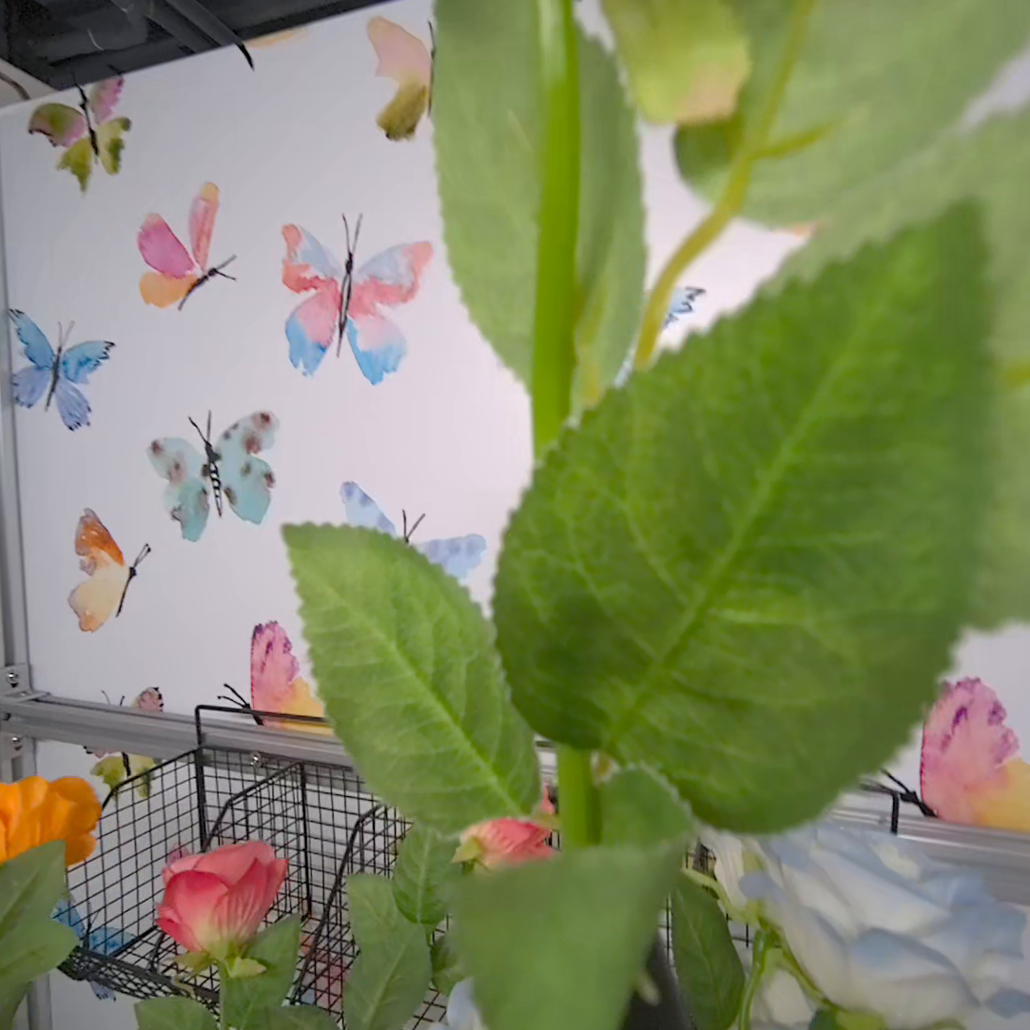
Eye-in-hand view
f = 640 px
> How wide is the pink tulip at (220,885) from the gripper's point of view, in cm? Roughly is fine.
6
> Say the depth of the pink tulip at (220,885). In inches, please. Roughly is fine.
15
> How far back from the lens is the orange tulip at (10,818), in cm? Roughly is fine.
41
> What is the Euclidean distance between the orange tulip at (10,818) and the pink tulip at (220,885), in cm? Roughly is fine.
16
